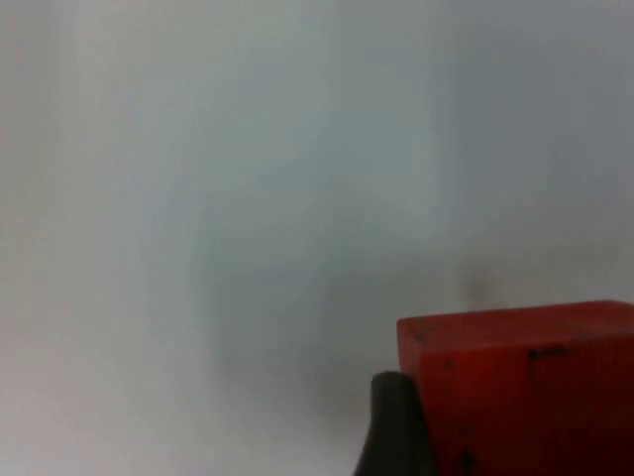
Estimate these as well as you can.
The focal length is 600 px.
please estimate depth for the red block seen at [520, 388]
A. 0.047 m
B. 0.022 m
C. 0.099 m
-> C
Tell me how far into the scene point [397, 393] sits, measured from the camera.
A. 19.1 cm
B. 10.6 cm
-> B
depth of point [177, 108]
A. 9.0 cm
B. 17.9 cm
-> B
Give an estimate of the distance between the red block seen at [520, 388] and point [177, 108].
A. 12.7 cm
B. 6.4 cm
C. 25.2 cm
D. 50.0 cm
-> A
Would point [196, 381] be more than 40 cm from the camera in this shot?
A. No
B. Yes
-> A
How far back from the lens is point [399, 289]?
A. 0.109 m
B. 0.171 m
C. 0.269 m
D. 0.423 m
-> B
